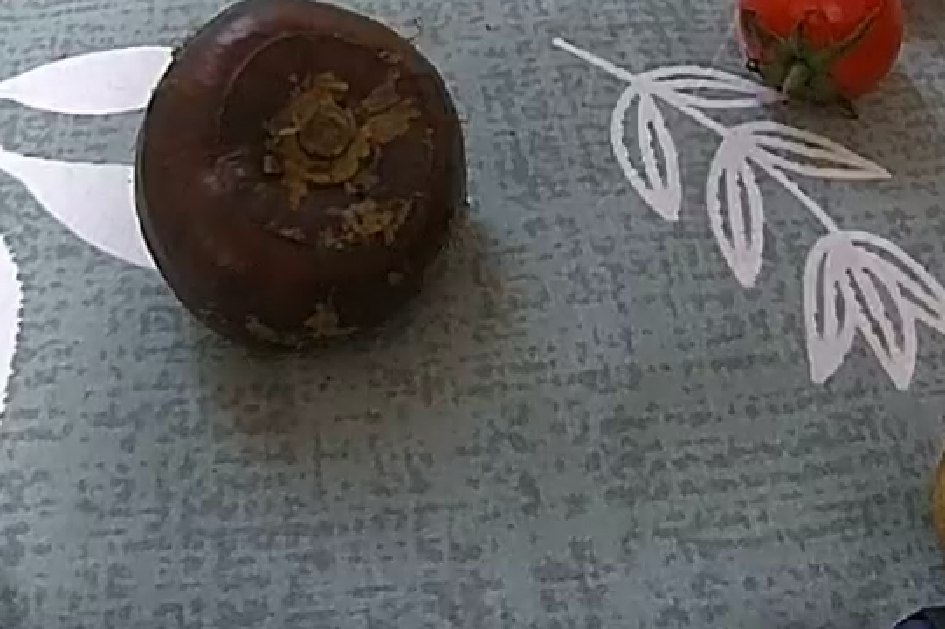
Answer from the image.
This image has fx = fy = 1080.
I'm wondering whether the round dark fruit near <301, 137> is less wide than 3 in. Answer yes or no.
Yes
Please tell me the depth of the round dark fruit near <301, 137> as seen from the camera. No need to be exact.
Looks like 5 in.
